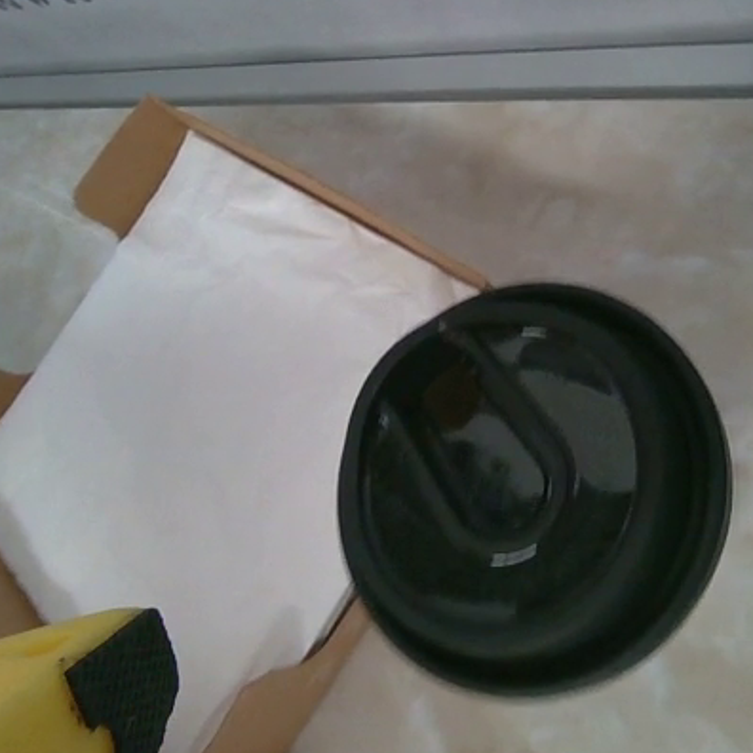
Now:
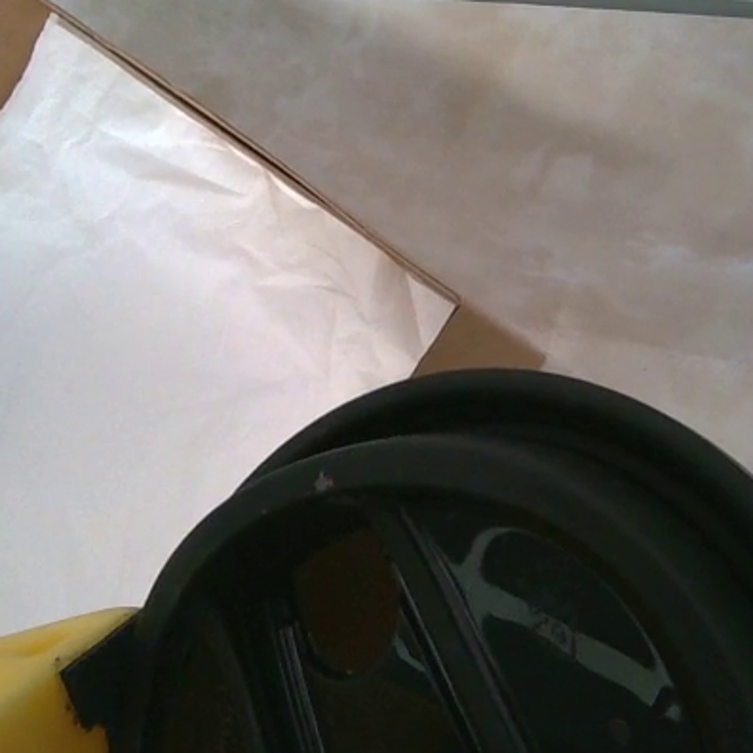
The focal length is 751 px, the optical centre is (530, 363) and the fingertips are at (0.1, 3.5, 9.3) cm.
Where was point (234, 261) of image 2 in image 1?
[331, 282]
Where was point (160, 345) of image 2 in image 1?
[280, 344]
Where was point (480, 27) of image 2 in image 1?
[491, 119]
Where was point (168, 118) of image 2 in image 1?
[278, 193]
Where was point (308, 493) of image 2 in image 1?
[433, 333]
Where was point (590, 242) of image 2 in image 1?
[575, 255]
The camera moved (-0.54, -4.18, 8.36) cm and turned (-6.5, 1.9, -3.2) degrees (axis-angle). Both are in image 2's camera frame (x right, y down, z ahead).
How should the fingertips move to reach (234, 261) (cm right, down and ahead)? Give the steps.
In image 1: (331, 282)
Lens distortion: small
With the camera's turn undone = (331, 282) rotated by (6.5, -1.9, 3.2) degrees = (307, 181)
Shift in y = 181 - 261 = -80 px
Pixels from centre = 181 - 363 = -182 px
Depth = (focal length · move down - pixels from centre · move ahead) / shift = (751 · (-4.18) - (-182) · 8.36) / (-80) = (-3139.18 - (-1521.52)) / (-80) = -1617.66 / (-80) = 20.2 cm
Right of the camera = (x - centre x) · depth / focal length = (234 - 530) · 20.2 / 751 = -8.0 cm
Down from the camera = (y - centre y) · depth / focal length = (261 - 363) · 20.2 / 751 = -2.7 cm
Offset = (right, down, depth) - fingertips = (-8.0, -2.7, 20.2) - (0.1, 3.5, 9.3) = (-8.1, -6.2, 10.9) cm
Would the fingertips close on that exact spot? no
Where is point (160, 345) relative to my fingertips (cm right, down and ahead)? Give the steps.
In image 1: (280, 344)
Lens distortion: small
With the camera's turn undone = (280, 344) rotated by (6.5, -1.9, 3.2) degrees = (253, 242)
Shift in y = 242 - 345 = -103 px
Pixels from centre = 242 - 363 = -121 px
Depth = (focal length · move down - pixels from centre · move ahead) / shift = (751 · (-4.18) - (-121) · 8.36) / (-103) = (-3139.18 - (-1011.56)) / (-103) = -2127.62 / (-103) = 20.7 cm
Right of the camera = (x - centre x) · depth / focal length = (160 - 530) · 20.7 / 751 = -10.2 cm
Down from the camera = (y - centre y) · depth / focal length = (345 - 363) · 20.7 / 751 = -0.5 cm
Offset = (right, down, depth) - fingertips = (-10.2, -0.5, 20.7) - (0.1, 3.5, 9.3) = (-10.3, -4.0, 11.4) cm
Would the fingertips close on that exact spot? no
